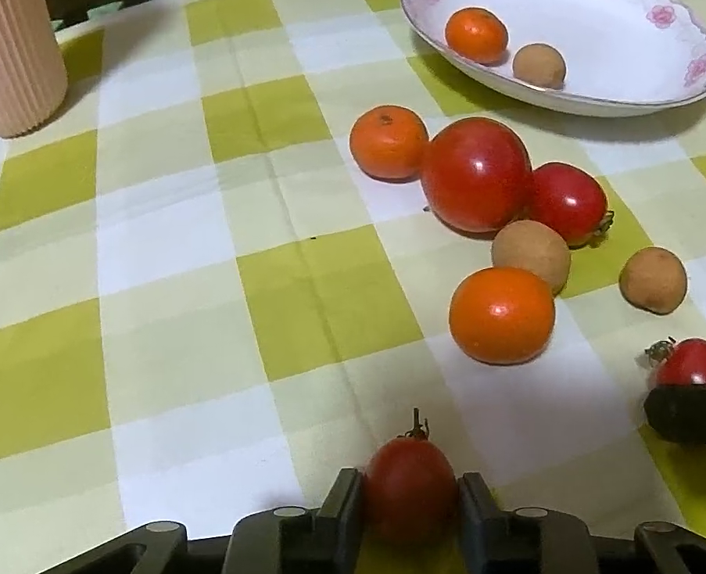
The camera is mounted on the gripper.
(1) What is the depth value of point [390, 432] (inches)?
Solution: I'd estimate 7.0 inches.
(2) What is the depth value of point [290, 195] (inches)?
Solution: I'd estimate 9.4 inches.
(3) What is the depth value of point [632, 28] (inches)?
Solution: I'd estimate 12.2 inches.
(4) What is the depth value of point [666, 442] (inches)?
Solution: I'd estimate 6.8 inches.
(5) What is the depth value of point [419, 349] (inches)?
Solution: I'd estimate 7.7 inches.
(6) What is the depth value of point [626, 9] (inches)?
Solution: I'd estimate 12.4 inches.
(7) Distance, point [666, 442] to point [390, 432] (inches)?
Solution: Close to 3.7 inches.
